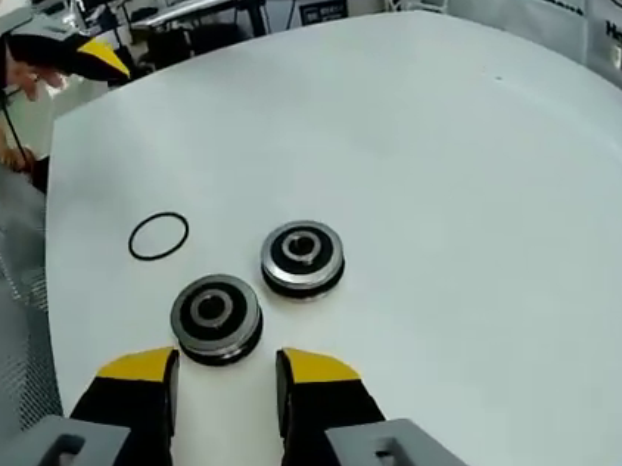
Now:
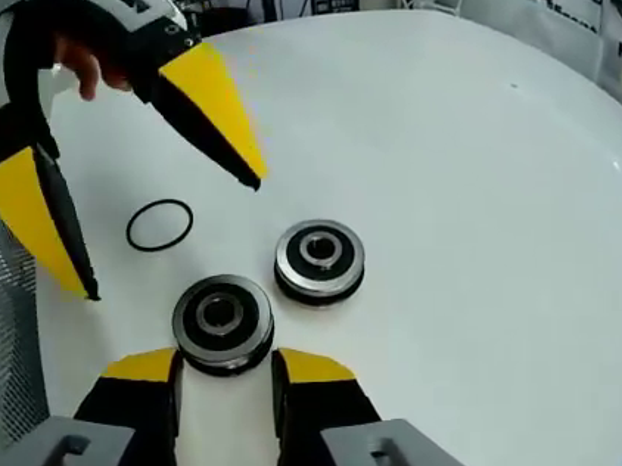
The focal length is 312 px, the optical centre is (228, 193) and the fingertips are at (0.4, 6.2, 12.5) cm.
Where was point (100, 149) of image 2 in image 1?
[101, 170]
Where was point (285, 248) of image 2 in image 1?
[269, 248]
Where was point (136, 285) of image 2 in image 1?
[138, 290]
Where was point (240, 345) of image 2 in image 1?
[231, 335]
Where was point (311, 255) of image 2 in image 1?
[293, 253]
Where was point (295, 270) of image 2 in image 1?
[279, 267]
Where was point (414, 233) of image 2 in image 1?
[395, 228]
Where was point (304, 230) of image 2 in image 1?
[286, 231]
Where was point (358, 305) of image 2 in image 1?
[341, 296]
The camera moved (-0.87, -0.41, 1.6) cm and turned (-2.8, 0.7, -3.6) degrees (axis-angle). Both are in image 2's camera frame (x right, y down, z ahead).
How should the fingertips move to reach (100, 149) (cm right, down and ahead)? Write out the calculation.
Match in image 1: (101, 170)
Lens distortion: small
With the camera's turn undone = (101, 170) rotated by (2.8, -0.7, 3.6) degrees = (98, 146)
Parallax in y = 146 − 149 = -3 px, too small to triangulate
Depth ≈ 27.6 cm
Right of the camera ≈ -12.1 cm
Down from the camera ≈ -4.2 cm
Offset = (right, down, depth) − fingertips = (-12.1, -4.2, 27.6) − (0.4, 6.2, 12.5) = (-12.5, -10.4, 15.1) cm
Between the fingers? no
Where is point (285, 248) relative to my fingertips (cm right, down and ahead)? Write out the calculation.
Match in image 1: (269, 248)
Lens distortion: small
With the camera's turn undone = (269, 248) rotated by (2.8, -0.7, 3.6) degrees = (262, 235)
Parallax in x = 262 − 285 = -23 px
Pixels from centre = 262 − 228 = 34 px
Depth = (focal length × move right − pixels from centre × move ahead) ÷ parallax = (312 × (-0.87) − 34 × 1.6) ÷ (-23) = (-271.44 − 54.4) ÷ (-23) = -325.84 ÷ (-23) = 14.2 cm
Right of the camera = (x − centre x) × depth ÷ focal length = (285 − 228) × 14.2 ÷ 312 = 2.6 cm
Down from the camera = (y − centre y) × depth ÷ focal length = (248 − 193) × 14.2 ÷ 312 = 2.5 cm
Offset = (right, down, depth) − fingertips = (2.6, 2.5, 14.2) − (0.4, 6.2, 12.5) = (2.2, -3.7, 1.7) cm
Between the fingers? no
